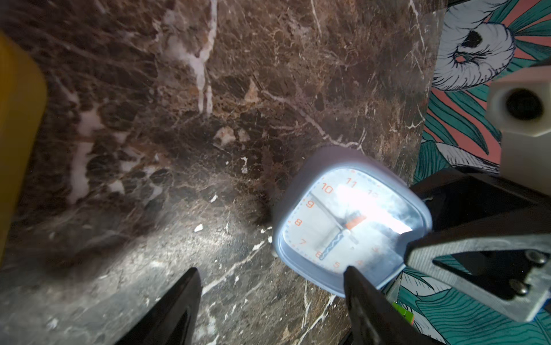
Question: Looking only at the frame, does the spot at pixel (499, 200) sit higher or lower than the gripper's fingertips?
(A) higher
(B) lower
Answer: A

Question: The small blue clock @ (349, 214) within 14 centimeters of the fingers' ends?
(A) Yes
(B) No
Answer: A

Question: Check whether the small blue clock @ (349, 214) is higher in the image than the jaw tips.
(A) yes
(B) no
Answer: A

